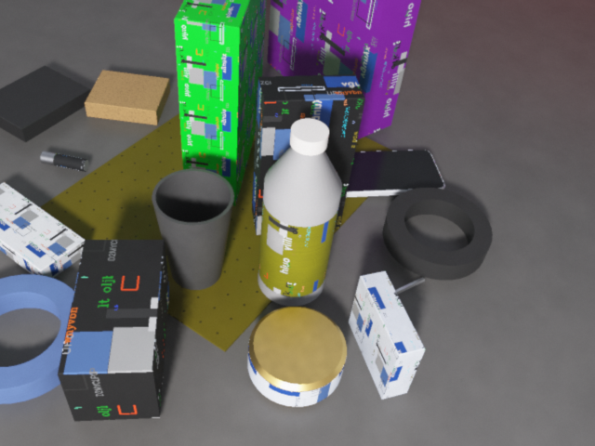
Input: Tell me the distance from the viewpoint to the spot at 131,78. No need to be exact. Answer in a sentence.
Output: Seen from the camera, the spot at 131,78 lies at a depth of 81 cm.
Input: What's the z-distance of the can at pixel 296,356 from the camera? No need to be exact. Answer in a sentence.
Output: In camera coordinates, the can at pixel 296,356 has a depth of 54 cm.
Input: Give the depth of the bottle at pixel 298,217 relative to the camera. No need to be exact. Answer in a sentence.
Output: Measured from the camera, the bottle at pixel 298,217 is 52 cm away.
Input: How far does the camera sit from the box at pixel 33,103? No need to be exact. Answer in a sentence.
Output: The camera sees the box at pixel 33,103 at a depth of 76 cm.
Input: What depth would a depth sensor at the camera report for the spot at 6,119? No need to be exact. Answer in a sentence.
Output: Measured from the camera, the spot at 6,119 is 74 cm away.
